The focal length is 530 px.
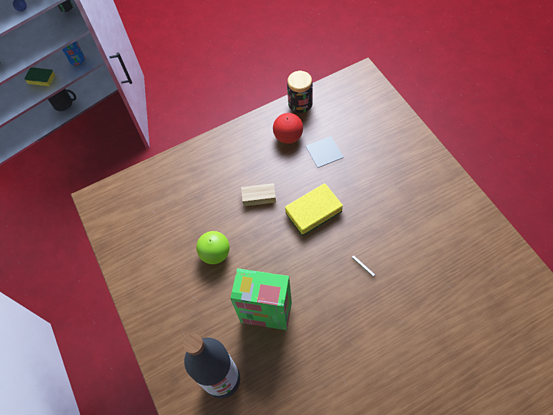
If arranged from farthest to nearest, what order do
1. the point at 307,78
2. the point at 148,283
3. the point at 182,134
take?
the point at 182,134
the point at 307,78
the point at 148,283

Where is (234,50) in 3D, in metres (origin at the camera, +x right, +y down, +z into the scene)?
(-0.187, -0.699, 2.351)

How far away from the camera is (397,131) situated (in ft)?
4.399

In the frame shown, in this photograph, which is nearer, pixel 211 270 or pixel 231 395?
pixel 231 395

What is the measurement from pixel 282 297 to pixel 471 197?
0.552 metres

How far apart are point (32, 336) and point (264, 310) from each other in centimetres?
93.6

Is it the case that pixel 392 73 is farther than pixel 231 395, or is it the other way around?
pixel 392 73

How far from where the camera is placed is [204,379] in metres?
0.891

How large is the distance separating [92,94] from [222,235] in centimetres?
139.4

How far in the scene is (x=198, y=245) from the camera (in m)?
1.161

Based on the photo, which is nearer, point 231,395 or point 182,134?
point 231,395

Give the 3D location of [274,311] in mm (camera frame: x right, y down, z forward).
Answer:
(-3, 199, 1009)

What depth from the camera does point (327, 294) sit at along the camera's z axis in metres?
1.148

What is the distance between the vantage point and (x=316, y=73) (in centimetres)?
226.1

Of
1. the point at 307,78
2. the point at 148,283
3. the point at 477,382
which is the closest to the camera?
the point at 477,382

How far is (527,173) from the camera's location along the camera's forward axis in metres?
1.972

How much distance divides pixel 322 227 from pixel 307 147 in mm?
226

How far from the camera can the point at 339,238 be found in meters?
1.209

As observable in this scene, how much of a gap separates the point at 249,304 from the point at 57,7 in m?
1.636

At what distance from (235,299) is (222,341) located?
17.2 centimetres

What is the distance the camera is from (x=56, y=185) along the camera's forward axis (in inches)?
81.40

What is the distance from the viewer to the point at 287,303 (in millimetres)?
1037

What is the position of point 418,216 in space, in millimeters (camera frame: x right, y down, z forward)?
(330, 22, 1224)
